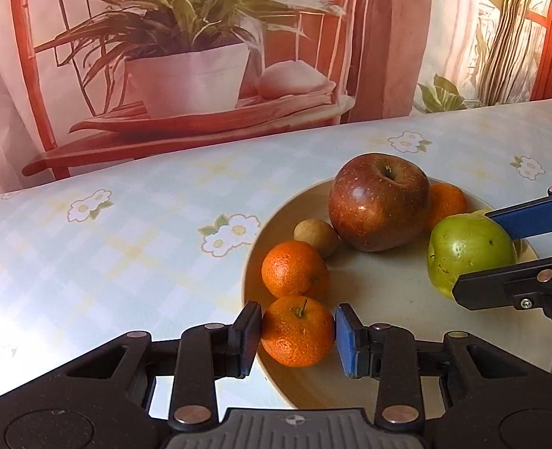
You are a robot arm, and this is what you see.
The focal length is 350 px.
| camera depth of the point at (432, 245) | 16 centimeters |
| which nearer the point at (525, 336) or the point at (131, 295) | The point at (525, 336) |
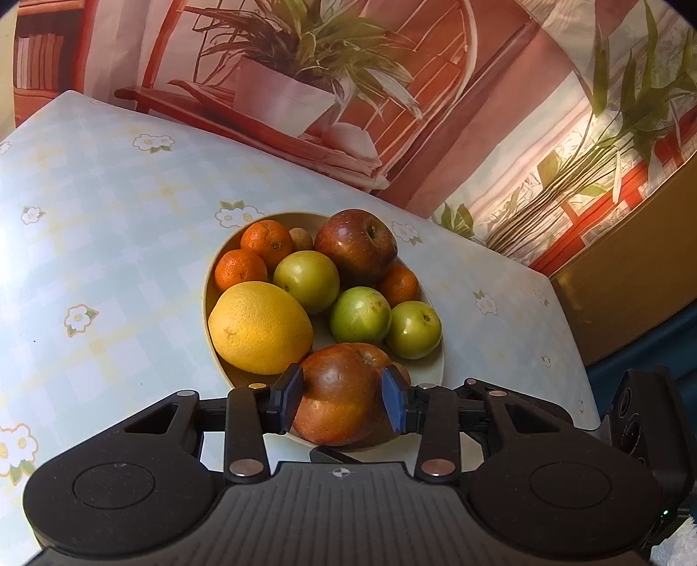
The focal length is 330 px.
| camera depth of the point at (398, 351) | 25 centimeters |
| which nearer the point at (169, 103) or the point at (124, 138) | The point at (124, 138) |
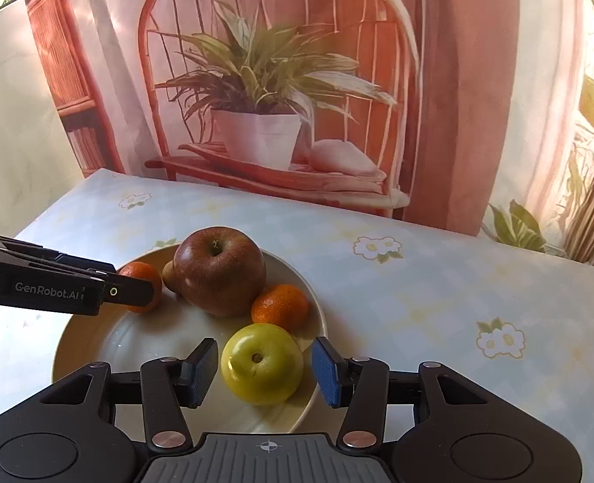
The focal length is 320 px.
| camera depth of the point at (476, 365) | 19 centimeters |
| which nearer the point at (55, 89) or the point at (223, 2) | The point at (223, 2) |
